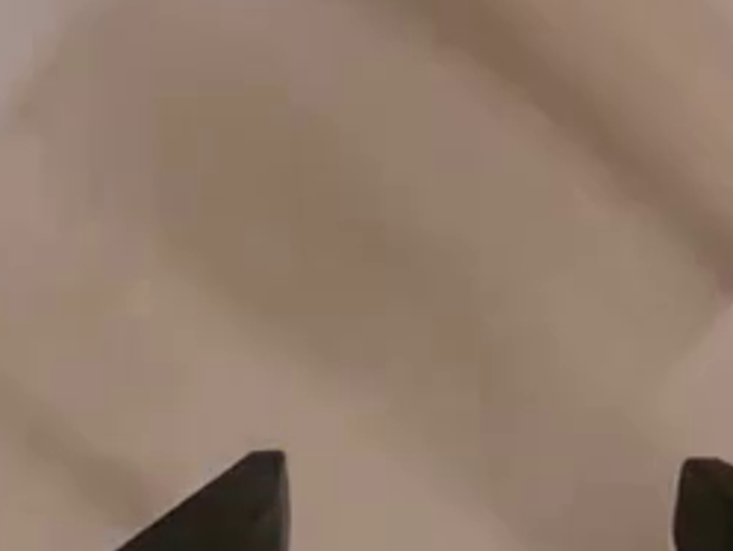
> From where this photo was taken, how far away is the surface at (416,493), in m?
Somewhere near 0.226 m.
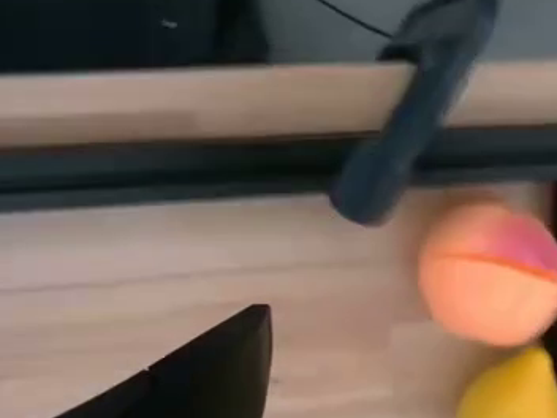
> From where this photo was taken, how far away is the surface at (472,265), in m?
Somewhere near 0.162 m.
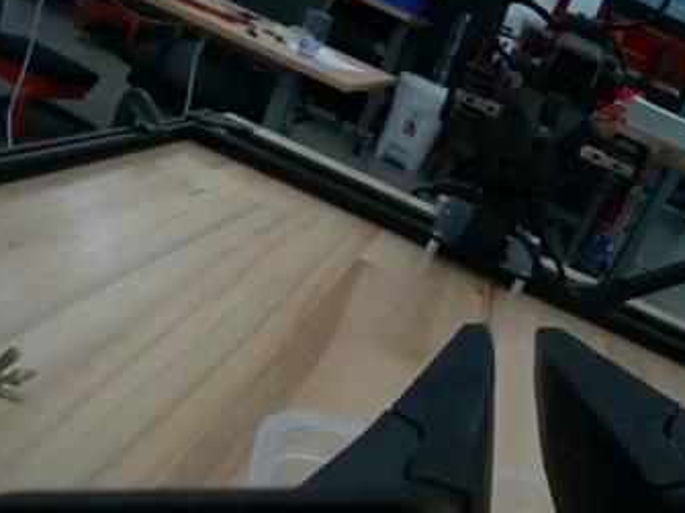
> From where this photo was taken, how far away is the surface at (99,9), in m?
Somewhere near 3.551 m.
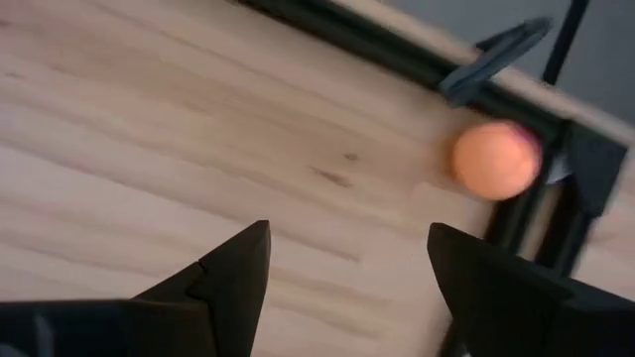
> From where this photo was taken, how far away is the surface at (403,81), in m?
Somewhere near 0.237 m.
